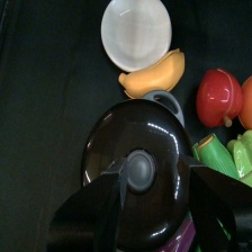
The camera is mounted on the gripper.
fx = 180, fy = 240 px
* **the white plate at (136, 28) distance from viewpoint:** 253 millimetres
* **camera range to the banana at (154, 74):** 222 millimetres
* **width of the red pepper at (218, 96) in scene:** 53 millimetres
